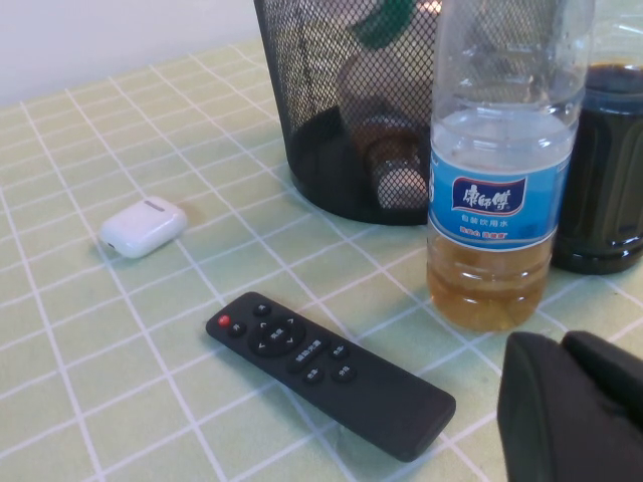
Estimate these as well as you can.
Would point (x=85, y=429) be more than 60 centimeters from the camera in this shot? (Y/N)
N
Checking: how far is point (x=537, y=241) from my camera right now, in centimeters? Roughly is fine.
29 centimeters
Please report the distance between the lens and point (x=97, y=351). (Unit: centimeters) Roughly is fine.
36 centimeters
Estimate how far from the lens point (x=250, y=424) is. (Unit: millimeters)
305 millimeters
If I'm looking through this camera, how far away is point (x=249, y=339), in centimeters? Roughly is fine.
33 centimeters
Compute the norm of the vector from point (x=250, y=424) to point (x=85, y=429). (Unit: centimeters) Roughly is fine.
9 centimeters
